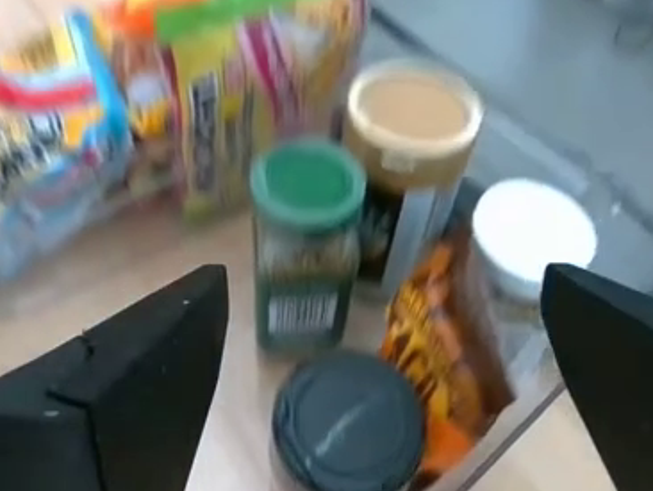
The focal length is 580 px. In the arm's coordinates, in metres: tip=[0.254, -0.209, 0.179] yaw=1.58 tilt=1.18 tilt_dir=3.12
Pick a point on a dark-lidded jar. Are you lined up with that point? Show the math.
Dark-lidded jar: pixel (343, 425)
Going straight down, the gripper lands at: (345, 448)
Offset right in the image ≈ 0.000 m
Offset up in the image ≈ 0.006 m
Image right, in the arm's axes = (cos(yaw), sin(yaw)) = (cos(1.58), sin(1.58)) = (-0.009, 1.000)
Image up, in the arm's axes = (-sin(yaw), cos(yaw)) = (-1.000, -0.009)
Move = offset right × image right + offset up × image up = 0.000 × (-0.009, 1.000) + 0.006 × (-1.000, -0.009) = (-0.006, 0.000) m
Target = tip + move = (0.254, -0.209) + (-0.006, 0.000) = (0.248, -0.209) m
Distance to move = √((-0.006)² + 0.000²) = 0.006 m
Lined up (within 0.02 m)? 0.006 < 0.02, so yes
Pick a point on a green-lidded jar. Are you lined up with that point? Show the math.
Green-lidded jar: pixel (309, 240)
Going straight down, the gripper lands at: (345, 448)
Offset right in the image ≈ -0.011 m
Offset up in the image ≈ 0.079 m
Image right, in the arm's axes = (cos(yaw), sin(yaw)) = (cos(1.58), sin(1.58)) = (-0.009, 1.000)
Image up, in the arm's axes = (-sin(yaw), cos(yaw)) = (-1.000, -0.009)
Move = offset right × image right + offset up × image up = -0.011 × (-0.009, 1.000) + 0.079 × (-1.000, -0.009) = (-0.079, -0.012) m
Target = tip + move = (0.254, -0.209) + (-0.079, -0.012) = (0.175, -0.221) m
Distance to move = √((-0.079)² + (-0.012)²) = 0.080 m
Lined up (within 0.02 m)? 0.080 ≥ 0.02, so no
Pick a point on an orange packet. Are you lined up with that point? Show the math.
Orange packet: pixel (439, 332)
Going straight down, the gripper lands at: (345, 448)
Offset right in the image ≈ 0.033 m
Offset up in the image ≈ 0.041 m
Image right, in the arm's axes = (cos(yaw), sin(yaw)) = (cos(1.58), sin(1.58)) = (-0.009, 1.000)
Image up, in the arm's axes = (-sin(yaw), cos(yaw)) = (-1.000, -0.009)
Move = offset right × image right + offset up × image up = 0.033 × (-0.009, 1.000) + 0.041 × (-1.000, -0.009) = (-0.041, 0.033) m
Target = tip + move = (0.254, -0.209) + (-0.041, 0.033) = (0.213, -0.176) m
Distance to move = √((-0.041)² + 0.033²) = 0.053 m
Lined up (within 0.02 m)? 0.053 ≥ 0.02, so no
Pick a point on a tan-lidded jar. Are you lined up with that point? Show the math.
Tan-lidded jar: pixel (411, 133)
Going straight down, the gripper lands at: (345, 448)
Offset right in the image ≈ 0.029 m
Offset up in the image ≈ 0.125 m
Image right, in the arm's axes = (cos(yaw), sin(yaw)) = (cos(1.58), sin(1.58)) = (-0.009, 1.000)
Image up, in the arm's axes = (-sin(yaw), cos(yaw)) = (-1.000, -0.009)
Move = offset right × image right + offset up × image up = 0.029 × (-0.009, 1.000) + 0.125 × (-1.000, -0.009) = (-0.125, 0.028) m
Target = tip + move = (0.254, -0.209) + (-0.125, 0.028) = (0.129, -0.181) m
Distance to move = √((-0.125)² + 0.028²) = 0.128 m
Lined up (within 0.02 m)? 0.128 ≥ 0.02, so no
